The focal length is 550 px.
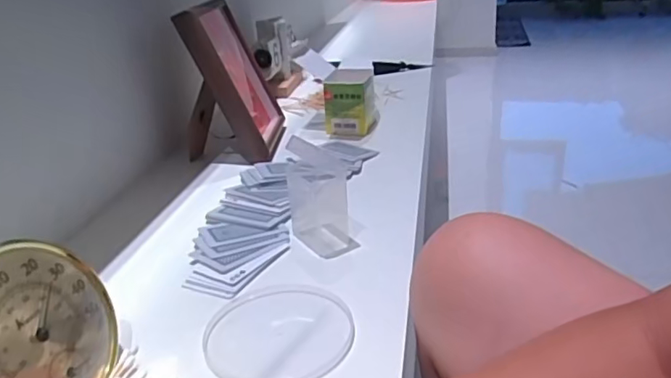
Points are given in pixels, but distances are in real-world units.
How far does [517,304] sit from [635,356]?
0.346 ft

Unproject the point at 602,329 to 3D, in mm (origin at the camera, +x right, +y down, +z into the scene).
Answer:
(137, 72, 277)

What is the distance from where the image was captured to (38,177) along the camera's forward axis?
1.329 meters

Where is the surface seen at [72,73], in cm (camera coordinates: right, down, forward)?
(-54.0, -23.8, 115.3)

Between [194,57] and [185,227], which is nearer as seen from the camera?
[185,227]

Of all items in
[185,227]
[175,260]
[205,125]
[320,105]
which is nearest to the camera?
[175,260]

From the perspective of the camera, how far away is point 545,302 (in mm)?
358

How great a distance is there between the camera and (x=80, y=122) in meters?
1.244

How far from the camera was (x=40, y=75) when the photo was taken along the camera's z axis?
3.813ft

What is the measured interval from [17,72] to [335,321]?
1.019 meters

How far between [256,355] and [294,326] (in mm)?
42

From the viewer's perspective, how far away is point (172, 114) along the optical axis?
2.677 feet

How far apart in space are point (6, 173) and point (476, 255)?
4.126 feet

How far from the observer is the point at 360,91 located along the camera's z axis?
32.01 inches

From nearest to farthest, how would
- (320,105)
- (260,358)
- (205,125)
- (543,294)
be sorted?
(543,294) → (260,358) → (205,125) → (320,105)

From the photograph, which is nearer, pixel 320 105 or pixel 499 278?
pixel 499 278

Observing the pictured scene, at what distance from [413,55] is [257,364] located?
2238 mm

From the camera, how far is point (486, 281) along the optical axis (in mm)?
375

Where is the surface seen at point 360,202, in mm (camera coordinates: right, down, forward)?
(30, 16, 638)

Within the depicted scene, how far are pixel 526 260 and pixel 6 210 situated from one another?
134.3 centimetres

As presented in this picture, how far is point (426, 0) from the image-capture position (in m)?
2.370

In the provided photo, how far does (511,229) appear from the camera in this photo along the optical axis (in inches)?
15.63

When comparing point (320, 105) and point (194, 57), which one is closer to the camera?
point (194, 57)
